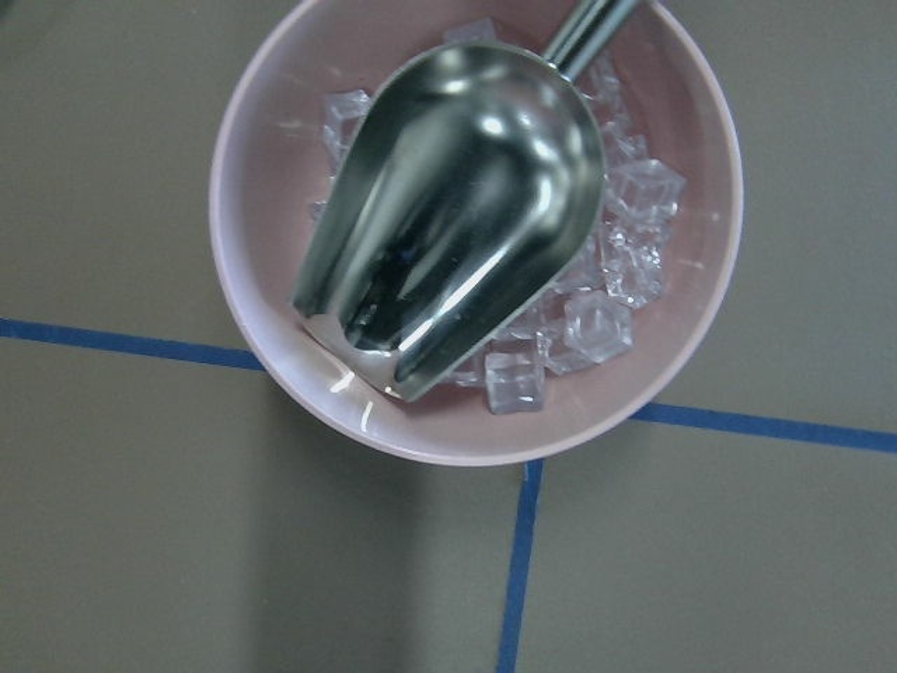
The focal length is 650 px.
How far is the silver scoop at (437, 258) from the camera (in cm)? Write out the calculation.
Actual size ≈ 14.6 cm
Edges: (377, 388), (533, 54)
Apparent size = √((533 − 377)² + (388 − 54)²) = 369 px
Depth = focal length × actual size ÷ apparent size = 650 × 14.6 ÷ 369 = 25.7 cm
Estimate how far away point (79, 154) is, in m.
0.350
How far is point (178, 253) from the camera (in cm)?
34.8
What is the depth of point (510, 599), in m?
0.340
